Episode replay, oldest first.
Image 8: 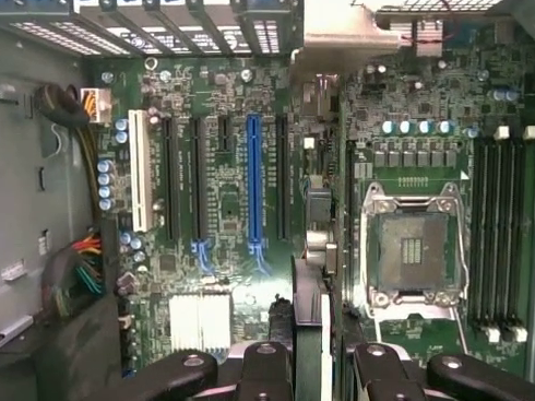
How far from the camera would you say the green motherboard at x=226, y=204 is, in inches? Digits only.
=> 12.6
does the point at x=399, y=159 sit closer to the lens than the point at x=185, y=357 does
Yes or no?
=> No.
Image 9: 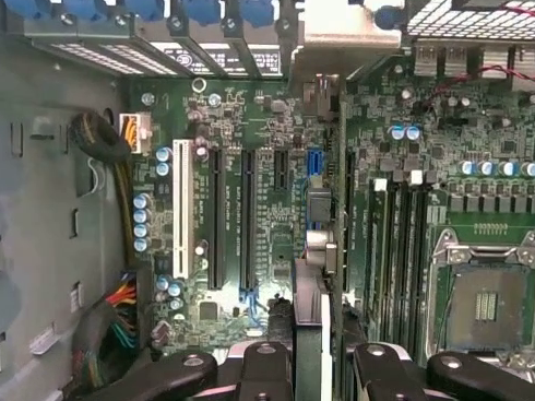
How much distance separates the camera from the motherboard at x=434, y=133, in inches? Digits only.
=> 10.5
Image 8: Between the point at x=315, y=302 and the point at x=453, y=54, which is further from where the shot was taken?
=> point at x=453, y=54
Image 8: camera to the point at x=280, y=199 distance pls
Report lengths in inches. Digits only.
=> 12.3
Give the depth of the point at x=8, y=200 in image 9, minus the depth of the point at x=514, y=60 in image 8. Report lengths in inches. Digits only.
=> -4.8
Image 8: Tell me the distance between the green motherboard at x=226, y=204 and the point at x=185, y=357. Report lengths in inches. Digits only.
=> 8.7
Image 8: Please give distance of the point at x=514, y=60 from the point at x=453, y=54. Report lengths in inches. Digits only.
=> 1.8
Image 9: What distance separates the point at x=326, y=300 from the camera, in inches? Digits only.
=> 5.4
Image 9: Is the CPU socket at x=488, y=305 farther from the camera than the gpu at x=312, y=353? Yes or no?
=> Yes.
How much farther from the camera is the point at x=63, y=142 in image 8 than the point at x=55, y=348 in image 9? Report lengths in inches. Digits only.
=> 2.6
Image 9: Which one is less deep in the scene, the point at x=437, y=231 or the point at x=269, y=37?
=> point at x=269, y=37
